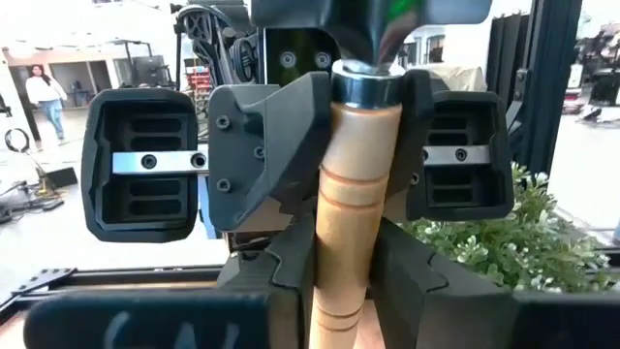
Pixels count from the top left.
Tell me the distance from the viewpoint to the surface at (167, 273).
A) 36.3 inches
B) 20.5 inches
B)
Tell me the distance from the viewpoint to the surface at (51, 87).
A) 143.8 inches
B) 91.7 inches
A)
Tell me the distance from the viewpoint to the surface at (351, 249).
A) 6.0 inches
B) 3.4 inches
B)
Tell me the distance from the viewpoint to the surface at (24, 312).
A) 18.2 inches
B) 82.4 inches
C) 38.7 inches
A)
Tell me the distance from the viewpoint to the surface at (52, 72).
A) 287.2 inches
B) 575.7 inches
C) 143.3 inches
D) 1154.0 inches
C)
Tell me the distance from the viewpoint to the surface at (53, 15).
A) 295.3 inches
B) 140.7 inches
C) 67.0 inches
B)
